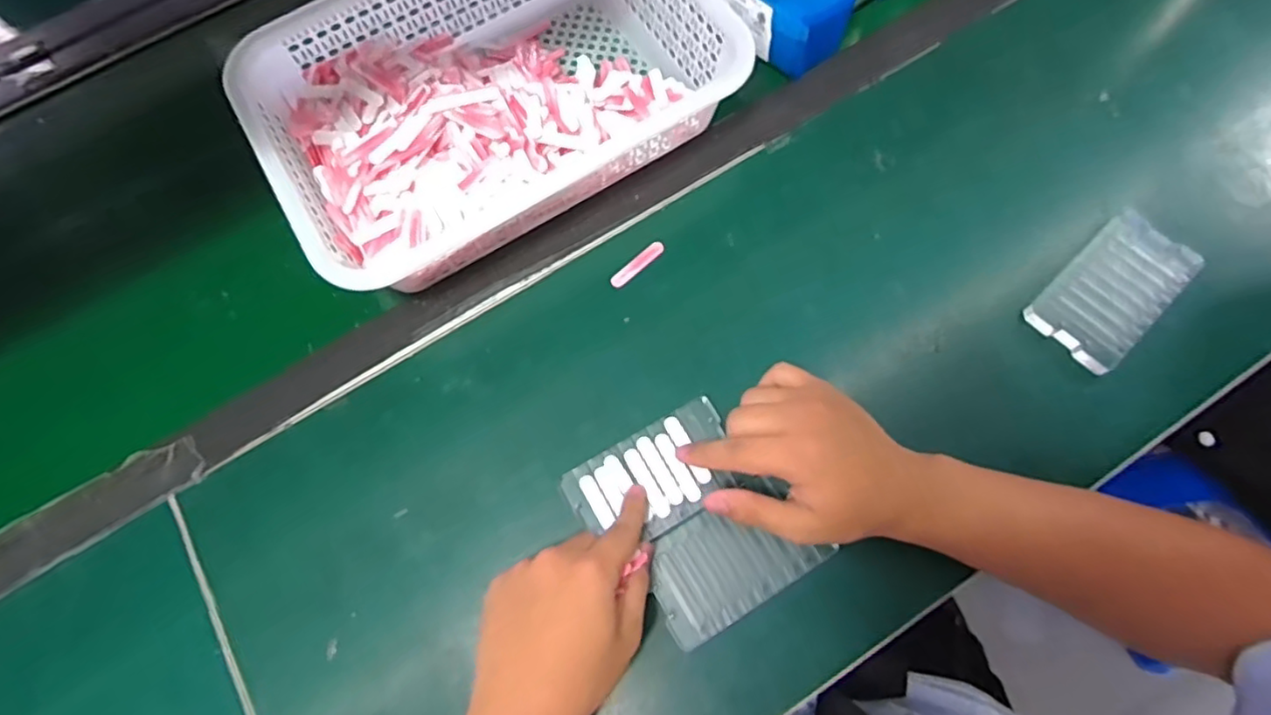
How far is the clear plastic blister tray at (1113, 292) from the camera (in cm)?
46.6
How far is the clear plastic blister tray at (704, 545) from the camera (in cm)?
42.6
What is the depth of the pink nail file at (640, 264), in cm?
49.7
